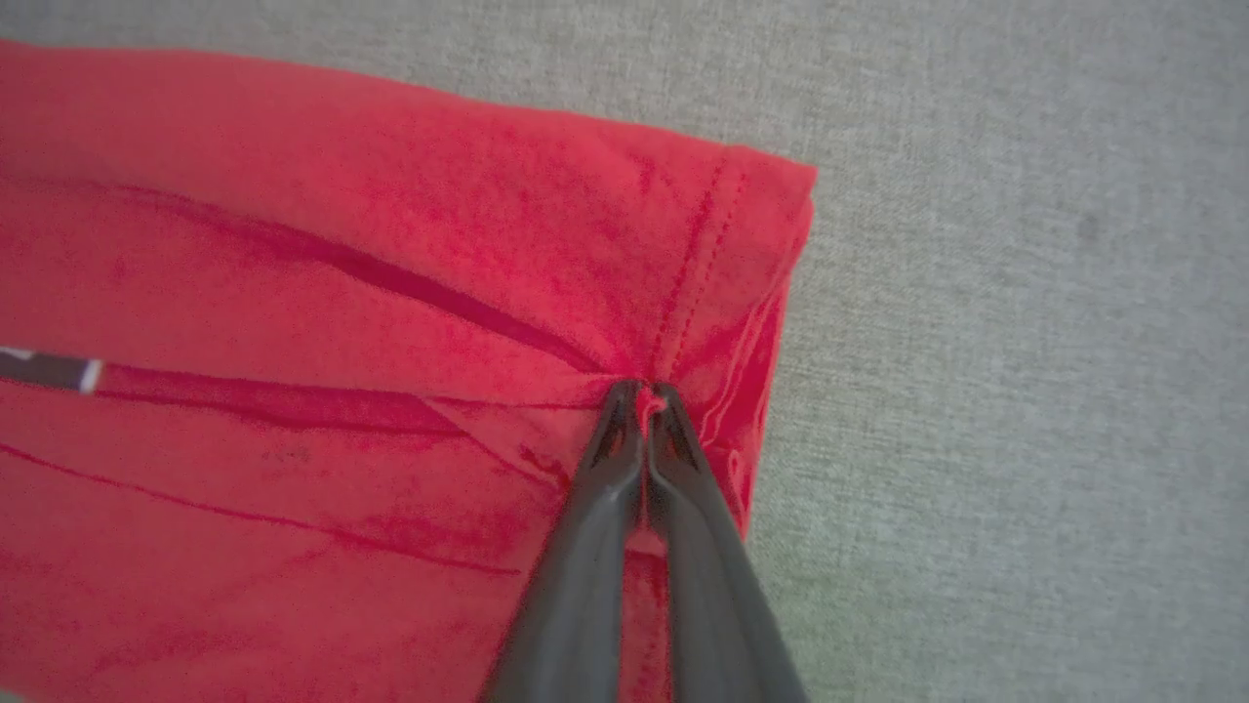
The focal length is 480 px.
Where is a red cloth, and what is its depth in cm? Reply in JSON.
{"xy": [366, 265], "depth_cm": 10.0}
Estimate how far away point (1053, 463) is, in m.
0.10
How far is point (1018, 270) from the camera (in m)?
0.11
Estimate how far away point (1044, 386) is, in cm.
10.4
